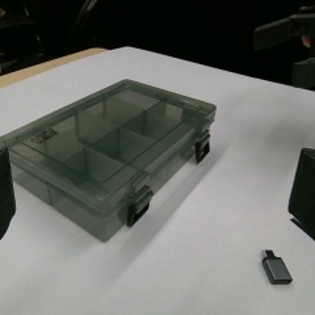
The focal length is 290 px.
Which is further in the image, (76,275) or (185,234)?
(185,234)

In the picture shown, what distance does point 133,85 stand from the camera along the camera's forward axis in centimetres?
37.6

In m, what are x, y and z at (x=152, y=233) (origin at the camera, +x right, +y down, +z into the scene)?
(-0.004, 0.063, 0.239)

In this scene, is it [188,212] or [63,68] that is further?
[63,68]

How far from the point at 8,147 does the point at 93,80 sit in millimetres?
275

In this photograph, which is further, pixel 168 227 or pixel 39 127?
pixel 39 127

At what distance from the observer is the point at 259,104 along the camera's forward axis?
1.542 feet

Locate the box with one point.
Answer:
[109,148]

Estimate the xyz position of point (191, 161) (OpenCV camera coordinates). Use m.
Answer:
(0.037, 0.004, 0.327)

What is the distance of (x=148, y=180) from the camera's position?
0.782 ft

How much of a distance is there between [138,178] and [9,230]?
0.381 feet

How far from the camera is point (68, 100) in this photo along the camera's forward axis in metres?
0.419

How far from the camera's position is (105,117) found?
0.363 metres

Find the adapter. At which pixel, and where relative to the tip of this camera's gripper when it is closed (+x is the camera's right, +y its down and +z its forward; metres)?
(276, 267), offset (0.087, 0.075, 0.106)

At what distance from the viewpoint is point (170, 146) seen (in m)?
0.259

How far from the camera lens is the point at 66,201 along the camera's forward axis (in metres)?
0.228

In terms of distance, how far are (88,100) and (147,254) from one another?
19.4 centimetres

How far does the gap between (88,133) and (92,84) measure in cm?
18.2

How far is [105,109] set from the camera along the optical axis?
357mm
